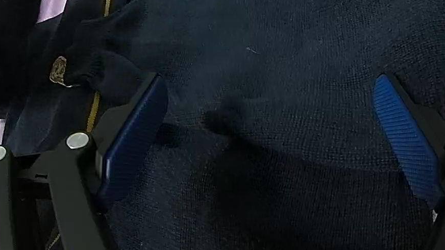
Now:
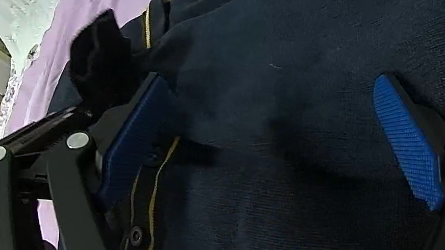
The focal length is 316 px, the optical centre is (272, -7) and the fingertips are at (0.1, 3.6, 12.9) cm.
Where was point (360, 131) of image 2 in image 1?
[347, 122]
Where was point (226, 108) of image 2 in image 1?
[199, 89]
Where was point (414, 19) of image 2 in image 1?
[410, 20]
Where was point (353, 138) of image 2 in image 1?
[340, 129]
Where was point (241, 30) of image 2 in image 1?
[218, 11]
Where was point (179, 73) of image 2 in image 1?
[142, 46]
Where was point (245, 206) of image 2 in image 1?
[214, 193]
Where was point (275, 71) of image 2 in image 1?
[254, 56]
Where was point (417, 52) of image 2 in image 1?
[413, 50]
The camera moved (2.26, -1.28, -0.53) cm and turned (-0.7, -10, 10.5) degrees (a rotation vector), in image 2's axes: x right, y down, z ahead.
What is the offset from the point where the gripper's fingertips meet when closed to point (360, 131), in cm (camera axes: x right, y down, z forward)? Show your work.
Match in image 1: (347, 122)
Lens distortion: noticeable, but triangulation still works here
With the camera's turn undone = (347, 122) rotated by (0.7, 10, -10.5) degrees = (432, 104)
Parallax in x = 432 - 360 = 72 px
Pixels from centre = 432 - 272 = 160 px
Depth = (focal length * move right - pixels from centre * move ahead) / parallax = (316 * 2.26 - 160 * (-0.53)) / 72 = (714.16 - (-84.8)) / 72 = 798.96 / 72 = 11.1 cm
Right of the camera ~ 3.4 cm
Down from the camera ~ 5.3 cm
From the fingertips = (right, down, depth) - fingertips = (3.4, 5.3, 11.1) - (0.1, 3.6, 12.9) = (3.3, 1.7, -1.8) cm
Between the fingers? maybe
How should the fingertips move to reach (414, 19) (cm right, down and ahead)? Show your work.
Match in image 1: (410, 20)
Lens distortion: noticeable, but triangulation still works here
With the camera's turn undone = (410, 20) rotated by (0.7, 10, -10.5) degrees = (484, -15)
Parallax in x = 484 - 414 = 70 px
Pixels from centre = 484 - 272 = 212 px
Depth = (focal length * move right - pixels from centre * move ahead) / parallax = (316 * 2.26 - 212 * (-0.53)) / 70 = (714.16 - (-112.36)) / 70 = 826.52 / 70 = 11.8 cm
Right of the camera ~ 5.7 cm
Down from the camera ~ 1.0 cm
From the fingertips = (right, down, depth) - fingertips = (5.7, 1.0, 11.8) - (0.1, 3.6, 12.9) = (5.6, -2.6, -1.1) cm
Between the fingers? no
